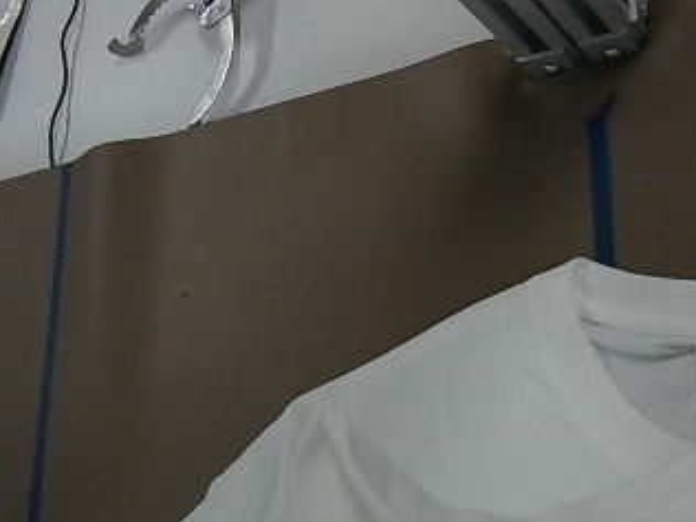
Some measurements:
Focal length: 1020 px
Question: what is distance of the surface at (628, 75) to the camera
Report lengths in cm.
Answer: The depth is 50.8 centimetres.

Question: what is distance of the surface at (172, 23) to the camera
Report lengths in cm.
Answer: The depth is 87.3 centimetres.

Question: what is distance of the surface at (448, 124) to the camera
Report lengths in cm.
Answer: The depth is 56.4 centimetres.

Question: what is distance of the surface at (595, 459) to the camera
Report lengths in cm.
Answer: The depth is 46.9 centimetres.

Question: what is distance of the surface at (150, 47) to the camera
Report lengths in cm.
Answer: The depth is 88.1 centimetres.

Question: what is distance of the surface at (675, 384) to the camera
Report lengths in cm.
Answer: The depth is 45.7 centimetres.

